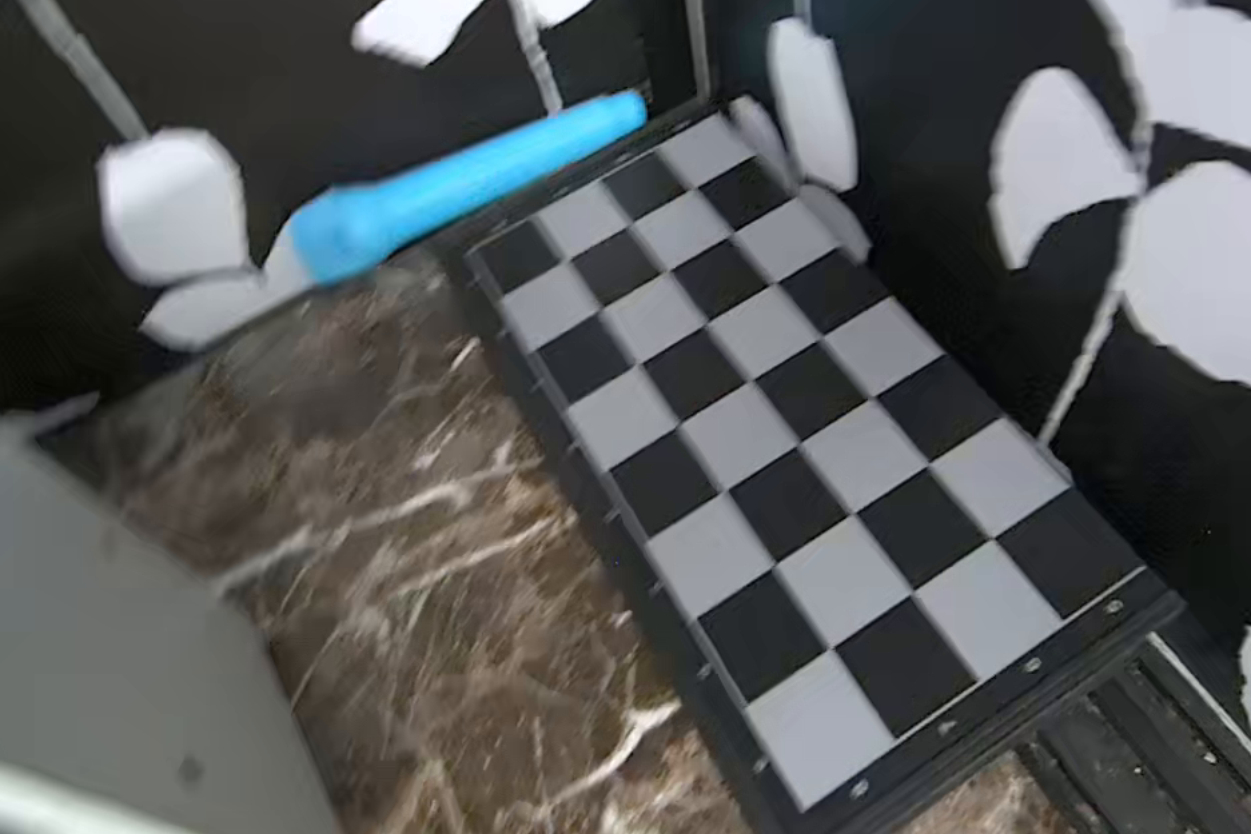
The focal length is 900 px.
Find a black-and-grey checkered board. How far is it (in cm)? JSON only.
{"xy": [876, 549], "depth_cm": 37.1}
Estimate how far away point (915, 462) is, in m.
0.388
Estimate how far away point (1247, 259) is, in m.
0.283
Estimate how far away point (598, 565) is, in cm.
43.0
